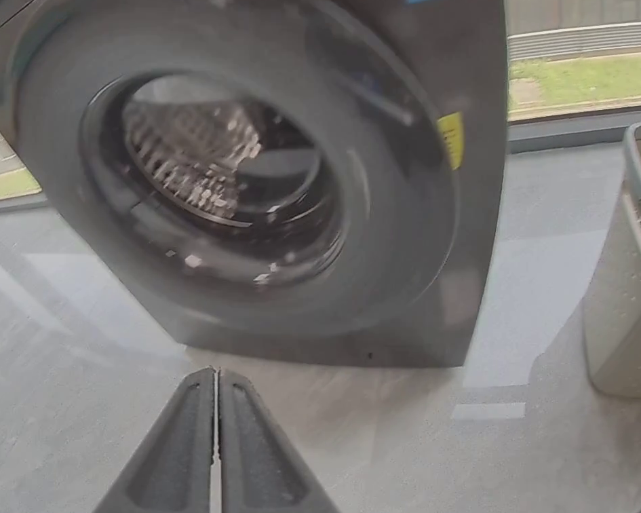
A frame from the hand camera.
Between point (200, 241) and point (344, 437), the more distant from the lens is point (344, 437).
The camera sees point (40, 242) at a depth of 120.0 centimeters.
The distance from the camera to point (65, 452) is 61.9 centimeters.
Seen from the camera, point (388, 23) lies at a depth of 22.1 centimeters.
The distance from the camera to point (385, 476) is 55.6 centimeters.
